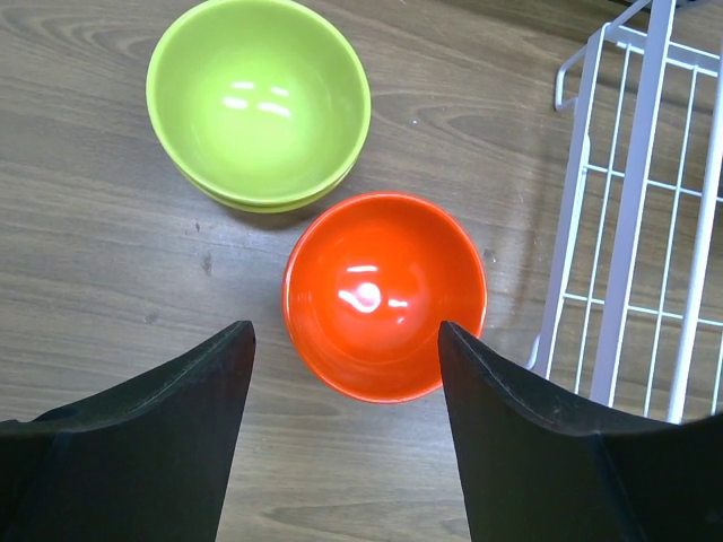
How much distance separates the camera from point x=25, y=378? ~26.4 cm
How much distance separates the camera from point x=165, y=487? ~8.5 cm
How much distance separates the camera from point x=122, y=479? ~7.0 cm
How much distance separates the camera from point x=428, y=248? ~26.0 cm
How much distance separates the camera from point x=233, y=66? ~24.6 cm
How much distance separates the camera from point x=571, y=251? ~26.6 cm
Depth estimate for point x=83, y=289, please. ~27.0 cm
